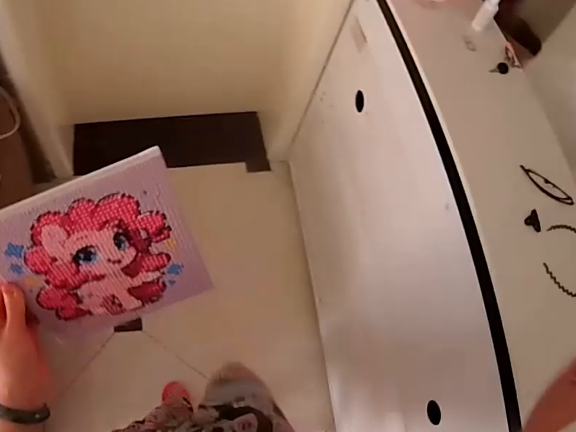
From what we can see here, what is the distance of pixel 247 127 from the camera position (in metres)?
1.74

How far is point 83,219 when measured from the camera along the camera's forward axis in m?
0.37

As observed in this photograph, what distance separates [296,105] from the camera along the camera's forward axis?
57.94 inches

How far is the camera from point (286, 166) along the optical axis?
172.7 cm

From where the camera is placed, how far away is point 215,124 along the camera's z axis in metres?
1.74

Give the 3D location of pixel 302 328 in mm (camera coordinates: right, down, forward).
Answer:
(66, 477, 1852)

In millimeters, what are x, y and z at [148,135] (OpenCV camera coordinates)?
(-593, -338, 1813)

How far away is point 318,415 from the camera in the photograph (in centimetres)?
152.8

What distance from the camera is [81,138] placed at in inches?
66.94

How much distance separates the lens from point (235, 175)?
1.87 meters

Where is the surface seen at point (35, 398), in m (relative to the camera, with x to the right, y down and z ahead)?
(-0.242, 0.190, 0.364)

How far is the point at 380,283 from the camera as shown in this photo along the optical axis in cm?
104.8
